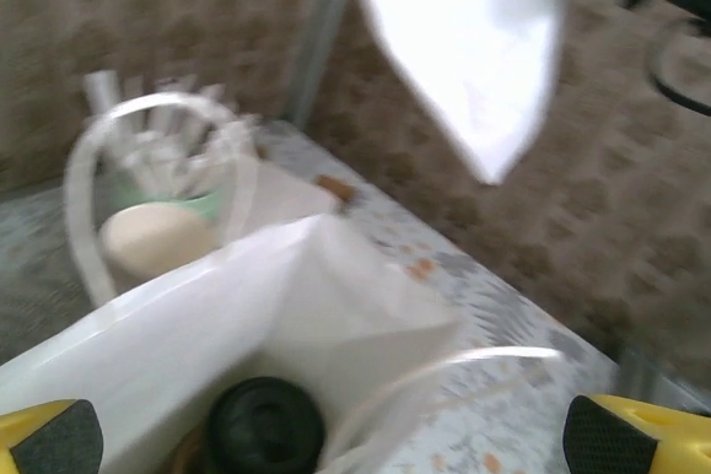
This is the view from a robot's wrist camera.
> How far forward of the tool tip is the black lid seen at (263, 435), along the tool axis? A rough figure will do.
Roughly 17 cm ahead of the tips.
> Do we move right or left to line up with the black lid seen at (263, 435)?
Left!
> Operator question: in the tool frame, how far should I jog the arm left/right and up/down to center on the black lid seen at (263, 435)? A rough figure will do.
Go 4 cm to the left and 19 cm down.
